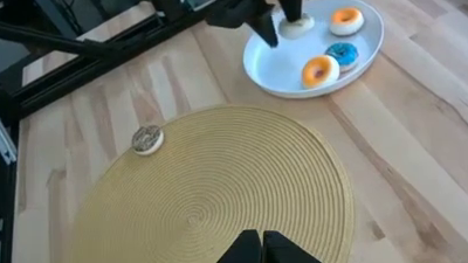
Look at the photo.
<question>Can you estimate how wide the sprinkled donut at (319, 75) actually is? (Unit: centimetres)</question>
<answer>About 4.6 cm, judging by the image.</answer>
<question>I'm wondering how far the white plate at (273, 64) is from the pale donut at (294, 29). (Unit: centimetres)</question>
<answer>I'd say 6.5 cm.</answer>
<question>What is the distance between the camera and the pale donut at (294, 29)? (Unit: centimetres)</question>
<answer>I'd say 51.1 cm.</answer>
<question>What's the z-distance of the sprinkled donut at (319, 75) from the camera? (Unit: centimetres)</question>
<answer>About 49.5 cm from the camera.</answer>
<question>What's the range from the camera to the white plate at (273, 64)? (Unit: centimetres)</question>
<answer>Estimated at 56.4 cm.</answer>
